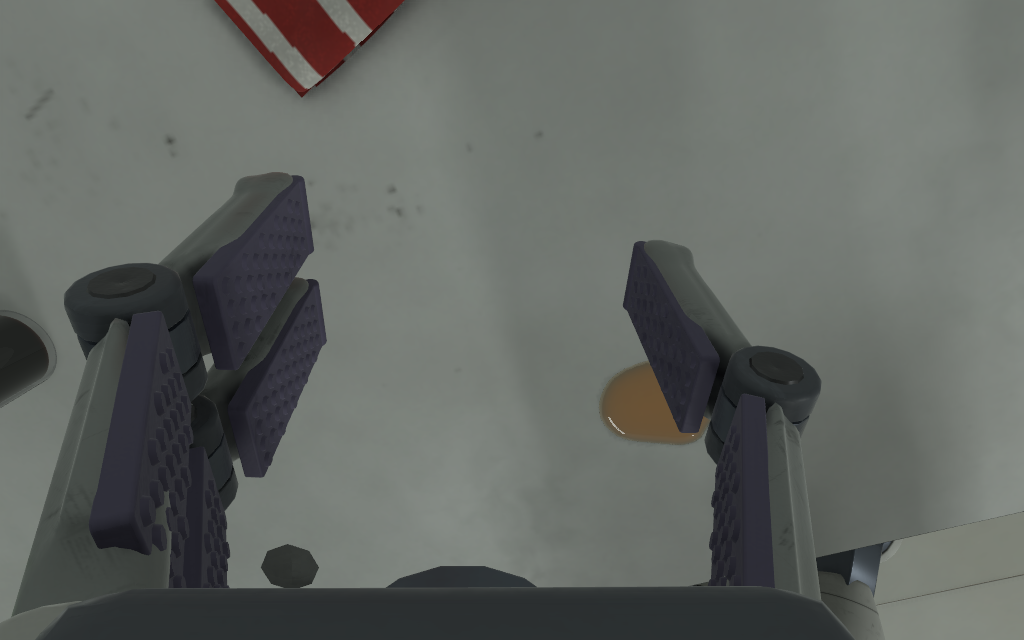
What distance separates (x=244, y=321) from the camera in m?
0.102

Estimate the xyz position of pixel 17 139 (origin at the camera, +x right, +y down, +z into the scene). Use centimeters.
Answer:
(-26.7, -9.7, 31.9)

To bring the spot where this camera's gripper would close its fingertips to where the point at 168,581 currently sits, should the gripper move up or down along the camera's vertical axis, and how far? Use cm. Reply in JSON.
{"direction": "down", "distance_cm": 3.1}

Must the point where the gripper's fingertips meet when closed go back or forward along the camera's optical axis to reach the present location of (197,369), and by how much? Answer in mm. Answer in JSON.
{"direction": "back", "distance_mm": 39}

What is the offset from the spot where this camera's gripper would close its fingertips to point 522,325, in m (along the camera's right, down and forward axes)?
(0.015, 0.008, 0.217)

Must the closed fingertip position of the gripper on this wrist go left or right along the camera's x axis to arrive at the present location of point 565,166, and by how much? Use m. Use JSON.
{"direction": "right", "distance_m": 0.037}

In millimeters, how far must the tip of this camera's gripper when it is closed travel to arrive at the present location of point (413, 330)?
226

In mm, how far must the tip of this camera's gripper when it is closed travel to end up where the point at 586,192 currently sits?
203

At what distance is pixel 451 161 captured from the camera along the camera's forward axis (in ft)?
1.035

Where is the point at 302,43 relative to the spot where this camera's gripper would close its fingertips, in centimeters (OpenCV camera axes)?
(-9.2, -12.8, 15.1)

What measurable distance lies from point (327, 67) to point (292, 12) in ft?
0.094

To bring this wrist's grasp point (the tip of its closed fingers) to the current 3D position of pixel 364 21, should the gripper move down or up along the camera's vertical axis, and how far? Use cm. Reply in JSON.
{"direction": "up", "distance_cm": 13.6}

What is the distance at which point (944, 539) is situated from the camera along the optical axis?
1317 mm

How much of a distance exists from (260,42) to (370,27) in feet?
0.179

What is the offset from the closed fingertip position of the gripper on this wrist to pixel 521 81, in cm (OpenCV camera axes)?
(1.3, -11.6, 16.7)

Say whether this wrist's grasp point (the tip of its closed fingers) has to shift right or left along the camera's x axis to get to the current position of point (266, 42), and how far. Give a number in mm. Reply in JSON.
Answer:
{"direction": "left", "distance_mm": 110}

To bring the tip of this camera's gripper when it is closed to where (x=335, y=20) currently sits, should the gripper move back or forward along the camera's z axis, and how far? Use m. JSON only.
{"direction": "forward", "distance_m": 0.147}

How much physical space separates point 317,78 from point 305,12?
29 mm

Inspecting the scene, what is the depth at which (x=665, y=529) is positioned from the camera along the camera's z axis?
401 millimetres

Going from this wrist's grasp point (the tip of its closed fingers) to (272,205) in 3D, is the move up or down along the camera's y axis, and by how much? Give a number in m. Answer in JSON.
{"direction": "up", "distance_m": 0.018}
